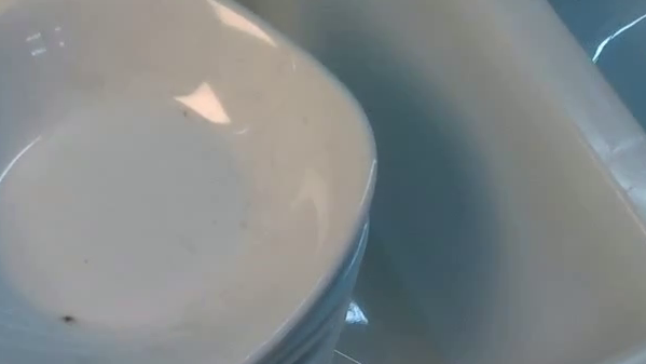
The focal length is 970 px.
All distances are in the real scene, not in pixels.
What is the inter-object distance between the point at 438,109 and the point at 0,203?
135mm

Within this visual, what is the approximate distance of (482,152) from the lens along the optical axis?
11.70 inches

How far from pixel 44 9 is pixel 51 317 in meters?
0.086

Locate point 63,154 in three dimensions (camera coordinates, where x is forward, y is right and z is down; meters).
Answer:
(0.276, -0.073, -0.008)

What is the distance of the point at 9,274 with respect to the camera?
25.9 cm

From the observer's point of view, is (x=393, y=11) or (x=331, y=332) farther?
(x=393, y=11)

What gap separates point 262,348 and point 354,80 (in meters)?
0.150

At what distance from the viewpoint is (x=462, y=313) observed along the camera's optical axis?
344 mm

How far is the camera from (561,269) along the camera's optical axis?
0.281m

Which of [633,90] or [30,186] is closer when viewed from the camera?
[30,186]

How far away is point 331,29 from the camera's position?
0.366m

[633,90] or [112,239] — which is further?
[633,90]

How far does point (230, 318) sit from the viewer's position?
24.7 cm

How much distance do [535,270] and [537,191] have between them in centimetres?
2.8

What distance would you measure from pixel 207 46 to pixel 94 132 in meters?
0.040

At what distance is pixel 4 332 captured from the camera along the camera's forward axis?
245 millimetres

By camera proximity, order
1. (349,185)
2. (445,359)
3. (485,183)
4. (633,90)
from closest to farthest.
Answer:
(349,185)
(485,183)
(445,359)
(633,90)

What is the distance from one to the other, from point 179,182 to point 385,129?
100 millimetres

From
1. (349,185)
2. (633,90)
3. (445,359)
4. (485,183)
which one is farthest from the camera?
(633,90)

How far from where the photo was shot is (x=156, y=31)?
0.920 feet

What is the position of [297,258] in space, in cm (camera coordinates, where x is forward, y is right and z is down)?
(25.2, -0.7, 2.0)

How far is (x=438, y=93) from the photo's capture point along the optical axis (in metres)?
0.309

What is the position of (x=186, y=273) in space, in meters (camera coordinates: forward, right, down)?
(0.262, -0.036, 0.024)
